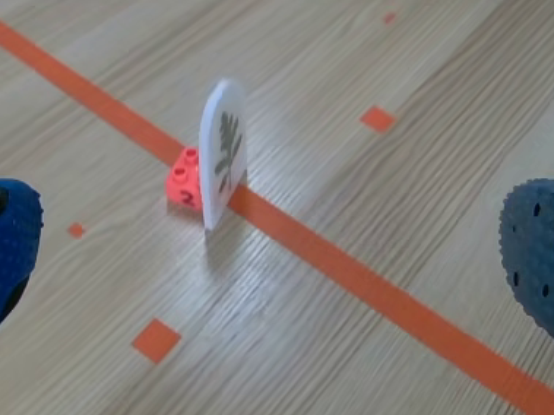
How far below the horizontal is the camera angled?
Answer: About 54 degrees.
